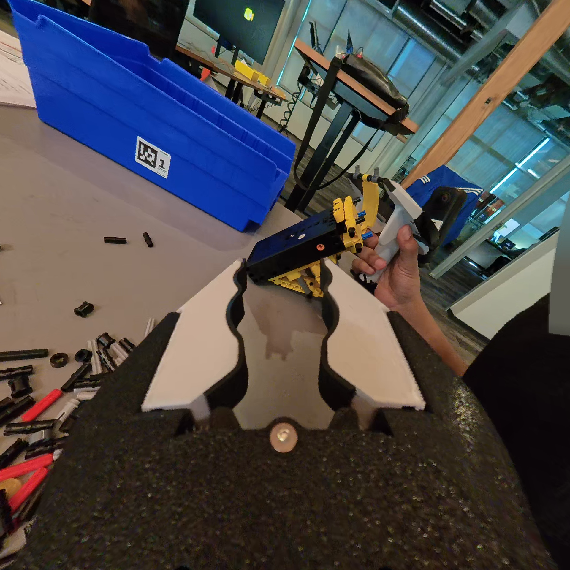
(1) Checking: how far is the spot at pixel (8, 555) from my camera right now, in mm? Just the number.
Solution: 87
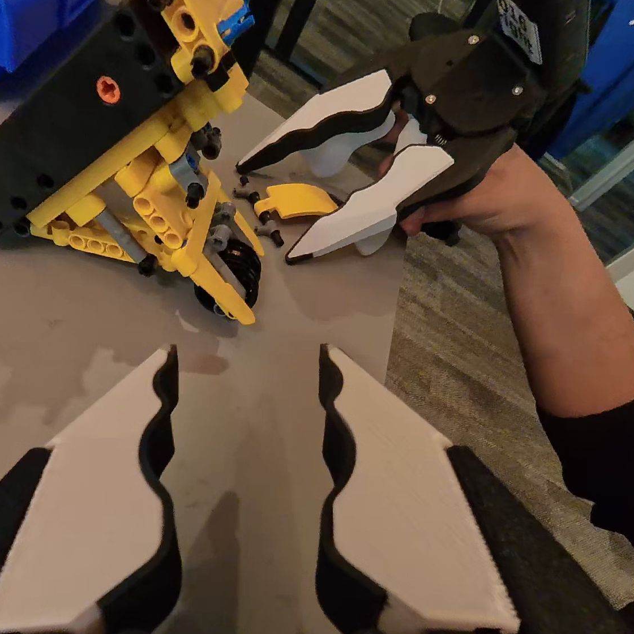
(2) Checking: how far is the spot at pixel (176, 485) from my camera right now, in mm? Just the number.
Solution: 160
